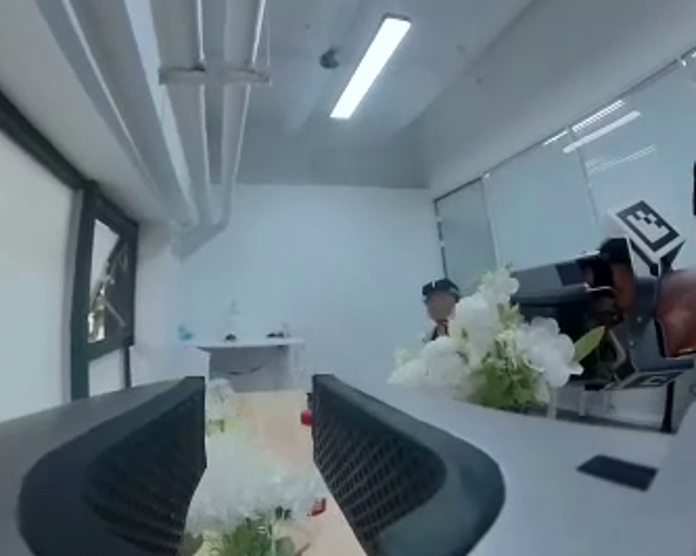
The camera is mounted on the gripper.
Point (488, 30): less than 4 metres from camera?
yes
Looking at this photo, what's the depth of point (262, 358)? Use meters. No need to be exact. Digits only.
2.9
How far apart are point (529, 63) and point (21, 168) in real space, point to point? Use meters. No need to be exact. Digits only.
3.6
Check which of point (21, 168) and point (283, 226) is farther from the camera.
point (283, 226)
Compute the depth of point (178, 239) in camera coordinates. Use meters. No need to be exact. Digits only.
2.8
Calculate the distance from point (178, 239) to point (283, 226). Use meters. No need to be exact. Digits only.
1.1
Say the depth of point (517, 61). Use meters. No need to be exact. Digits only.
2.5
